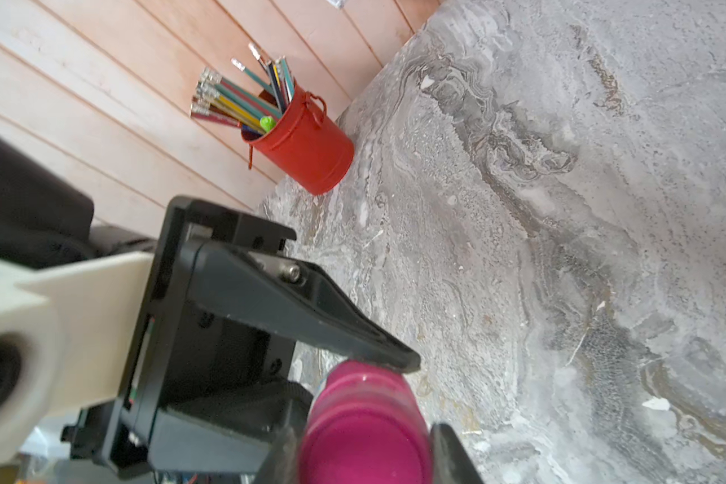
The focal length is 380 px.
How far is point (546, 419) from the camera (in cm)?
25.8
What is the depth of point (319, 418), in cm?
8.9
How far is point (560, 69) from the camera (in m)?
0.373
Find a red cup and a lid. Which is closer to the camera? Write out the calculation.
Red cup: at (303, 146), depth ≈ 46.6 cm
Lid: at (363, 480), depth ≈ 8.5 cm
Depths: 8.5 < 46.6
Closer: lid
